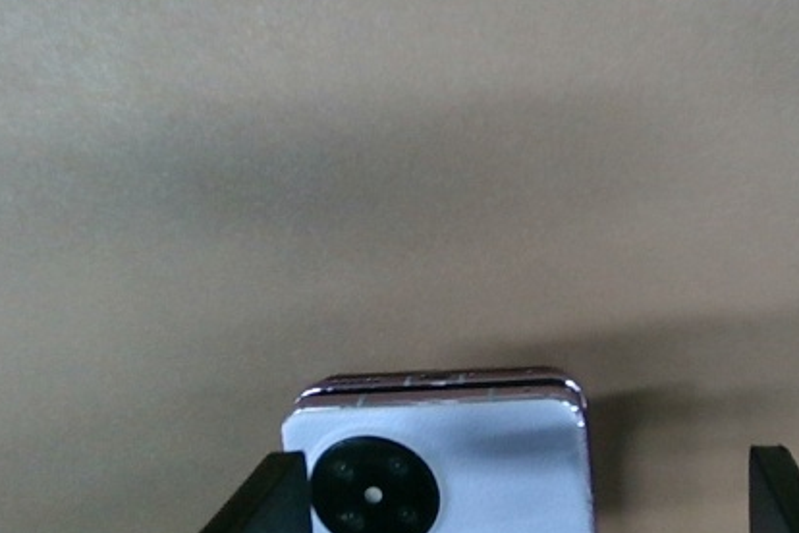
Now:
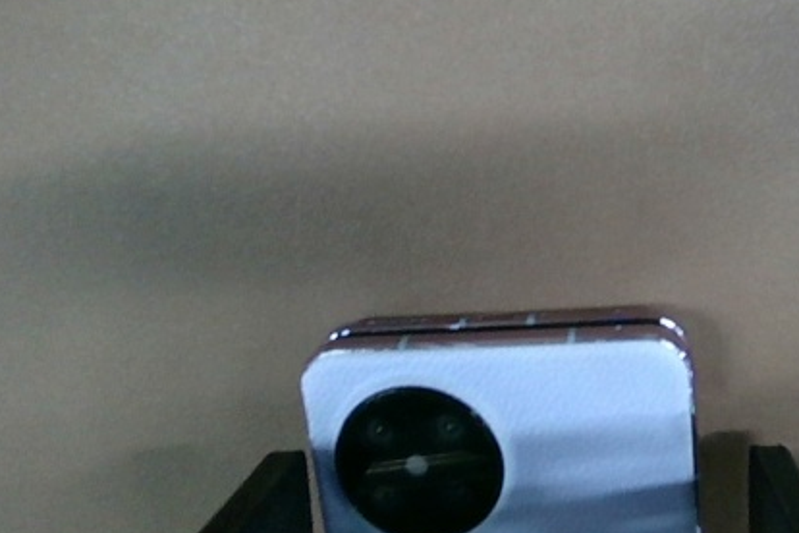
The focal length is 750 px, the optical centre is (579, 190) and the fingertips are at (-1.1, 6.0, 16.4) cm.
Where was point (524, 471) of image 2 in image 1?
[456, 498]
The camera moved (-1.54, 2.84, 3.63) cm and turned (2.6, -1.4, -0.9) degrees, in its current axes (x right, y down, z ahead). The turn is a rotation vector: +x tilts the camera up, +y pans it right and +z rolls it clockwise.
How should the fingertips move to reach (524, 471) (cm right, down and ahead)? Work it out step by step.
Match in image 1: (456, 498)
Lens distortion: small
Without the rotation = (456, 498) rotated by (-2.6, 1.4, 0.9) degrees = (467, 535)
Disparity in y = 535 - 471 = 64 px
Pixels from centre = 535 - 190 = 345 px
Depth = (focal length * move down - pixels from centre * move ahead) / disparity = (750 * 2.84 - 345 * 3.63) / 64 = (2130 - 1252.35) / 64 = 877.65 / 64 = 13.7 cm
Right of the camera = (x - centre x) * depth / focal length = (524 - 579) * 13.7 / 750 = -1.0 cm
Down from the camera = (y - centre y) * depth / focal length = (471 - 190) * 13.7 / 750 = 5.1 cm
Offset = (right, down, depth) - fingertips = (-1.0, 5.1, 13.7) - (-1.1, 6.0, 16.4) = (0.1, -0.9, -2.7) cm
Between the fingers? maybe
